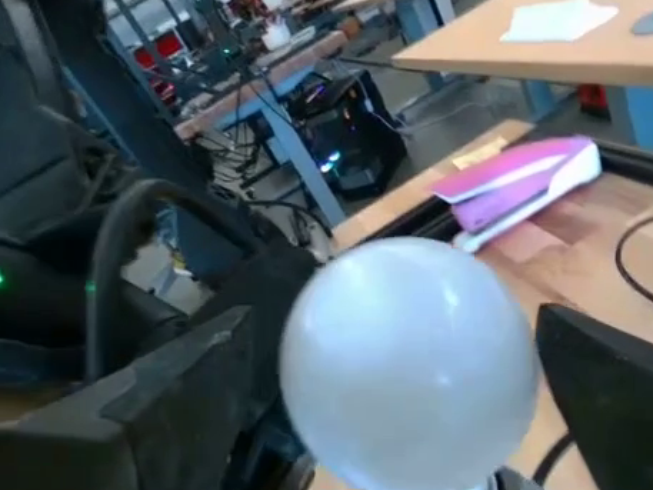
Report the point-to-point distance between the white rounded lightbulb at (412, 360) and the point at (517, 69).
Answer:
Close to 66.0cm.
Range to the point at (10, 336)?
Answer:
Roughly 14.5cm from the viewpoint.
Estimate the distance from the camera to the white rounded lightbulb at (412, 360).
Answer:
Maybe 8.8cm.
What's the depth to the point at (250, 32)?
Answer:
The camera is 229.6cm from the point at (250, 32).
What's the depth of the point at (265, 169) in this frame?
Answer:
The camera is 255.5cm from the point at (265, 169).
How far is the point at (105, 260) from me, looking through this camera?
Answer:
I'd estimate 11.2cm.
